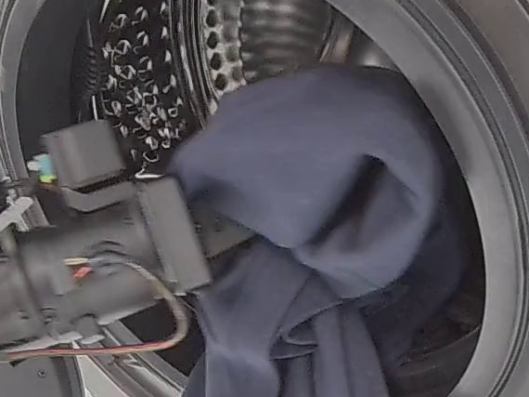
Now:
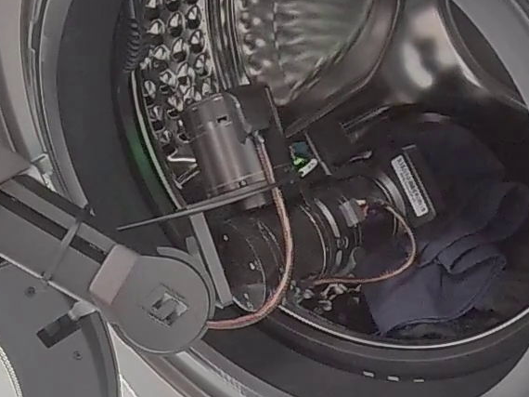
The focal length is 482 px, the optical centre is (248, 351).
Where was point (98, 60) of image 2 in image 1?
[57, 89]
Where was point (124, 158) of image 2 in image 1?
hidden
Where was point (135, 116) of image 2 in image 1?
hidden
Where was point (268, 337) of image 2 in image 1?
hidden
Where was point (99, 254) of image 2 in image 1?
moved
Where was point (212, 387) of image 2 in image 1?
out of view
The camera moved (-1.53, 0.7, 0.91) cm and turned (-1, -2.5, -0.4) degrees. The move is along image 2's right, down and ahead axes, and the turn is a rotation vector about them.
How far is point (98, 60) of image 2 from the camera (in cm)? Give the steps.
Same point in image 1: (57, 89)
Lens distortion: too large to triangulate
Depth ≈ 24.9 cm
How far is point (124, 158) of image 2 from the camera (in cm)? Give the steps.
Same point in image 1: hidden, so can't triangulate
Depth ≈ 31.4 cm
